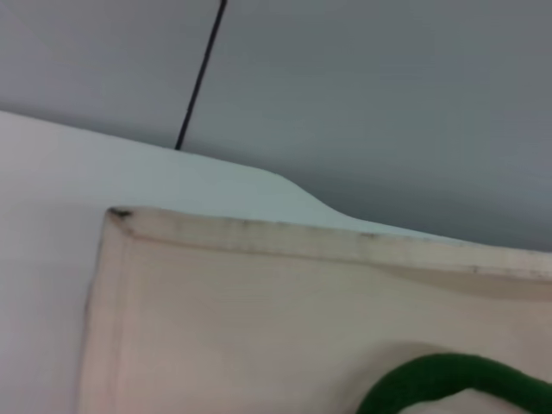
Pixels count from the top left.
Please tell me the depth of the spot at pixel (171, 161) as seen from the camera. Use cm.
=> 30.2 centimeters.
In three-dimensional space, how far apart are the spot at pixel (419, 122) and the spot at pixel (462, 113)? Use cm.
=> 2.6 centimeters.
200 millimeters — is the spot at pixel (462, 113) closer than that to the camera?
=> No.
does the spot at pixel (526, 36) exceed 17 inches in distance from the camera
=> No.
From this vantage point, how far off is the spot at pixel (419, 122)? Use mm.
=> 322 millimeters.
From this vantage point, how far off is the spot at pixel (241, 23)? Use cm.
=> 26.0 centimeters.
